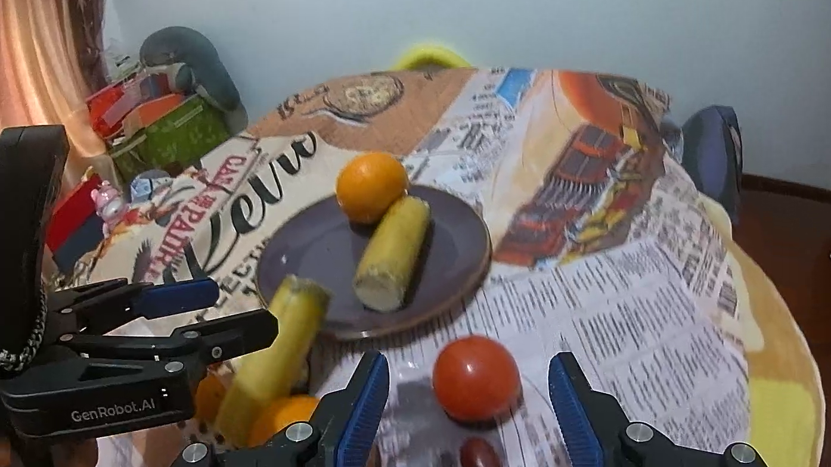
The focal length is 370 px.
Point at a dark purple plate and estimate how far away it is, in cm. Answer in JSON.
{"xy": [316, 244], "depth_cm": 31.5}
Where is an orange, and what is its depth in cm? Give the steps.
Location: (372, 182)
Opposite edges: (343, 212), (396, 158)
Size in pixels = √((396 - 343)² + (212 - 158)²) = 76 px
Actual size ≈ 6.5 cm
Distance = focal length × actual size / size in pixels = 370 × 6.5 / 76 = 31.6 cm
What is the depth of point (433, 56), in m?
1.148
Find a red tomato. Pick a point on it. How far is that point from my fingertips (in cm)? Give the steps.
Where the fingertips would meet: pixel (468, 373), depth ≈ 12.9 cm
Red tomato: pixel (475, 378), depth ≈ 18.1 cm
Forward = object depth - fingertip depth = 18.1 - 12.9 = 5.2 cm
Right of the fingertips ≈ 0.4 cm
Down from the fingertips ≈ 1.7 cm
Straight-line distance = √(forward² + right² + down²) = √(5.2² + 0.4² + 1.7²) = 5.5 cm
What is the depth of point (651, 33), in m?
0.983
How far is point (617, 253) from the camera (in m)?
0.278
